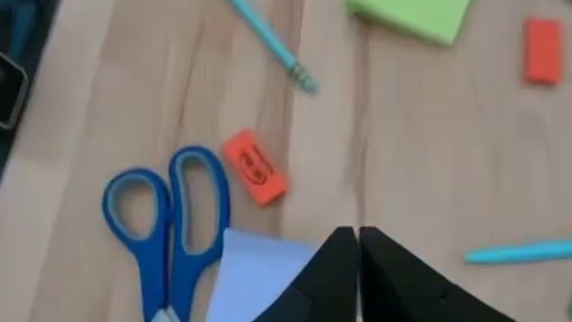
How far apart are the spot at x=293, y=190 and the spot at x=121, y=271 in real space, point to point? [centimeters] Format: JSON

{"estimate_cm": 11}

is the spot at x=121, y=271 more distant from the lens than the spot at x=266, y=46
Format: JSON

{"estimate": false}

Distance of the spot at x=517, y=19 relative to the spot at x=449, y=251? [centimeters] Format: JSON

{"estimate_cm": 16}

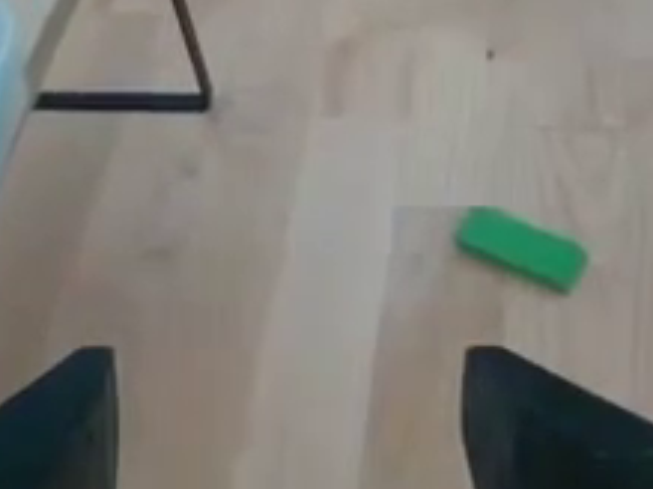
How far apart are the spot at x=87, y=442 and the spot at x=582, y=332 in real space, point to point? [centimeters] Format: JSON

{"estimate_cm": 31}

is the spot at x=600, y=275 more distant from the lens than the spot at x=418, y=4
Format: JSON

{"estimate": false}

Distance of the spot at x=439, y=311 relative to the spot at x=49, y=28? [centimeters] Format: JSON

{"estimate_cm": 19}

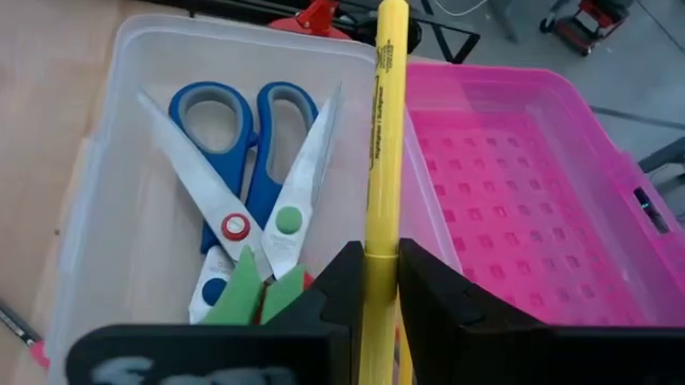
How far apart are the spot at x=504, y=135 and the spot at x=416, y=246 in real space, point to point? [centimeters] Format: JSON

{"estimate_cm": 17}

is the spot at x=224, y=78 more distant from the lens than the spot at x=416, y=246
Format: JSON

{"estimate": true}

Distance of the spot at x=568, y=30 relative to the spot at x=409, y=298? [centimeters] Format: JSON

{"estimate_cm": 318}

